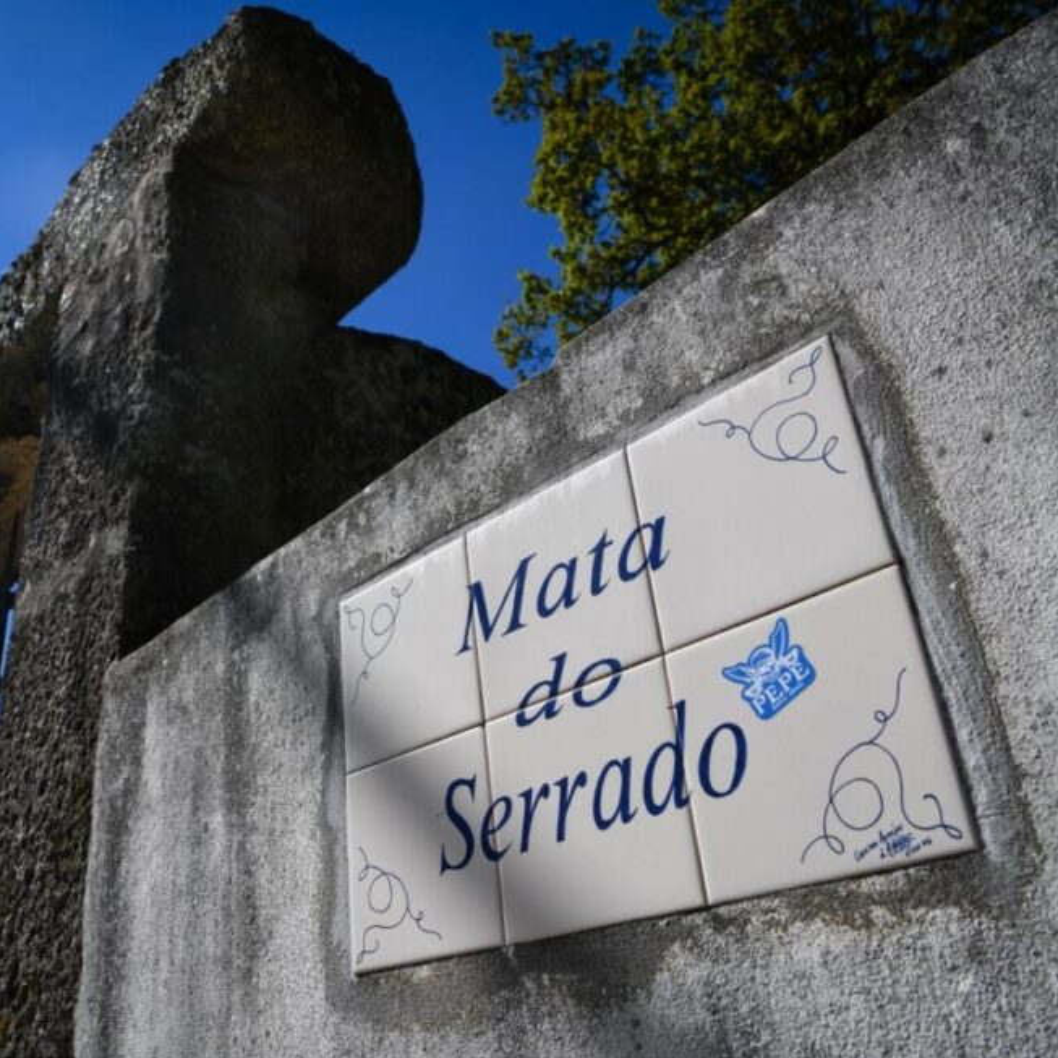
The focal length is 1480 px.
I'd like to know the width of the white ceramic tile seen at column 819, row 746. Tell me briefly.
Just about 0.145 meters.

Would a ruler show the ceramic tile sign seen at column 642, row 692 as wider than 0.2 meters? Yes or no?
yes

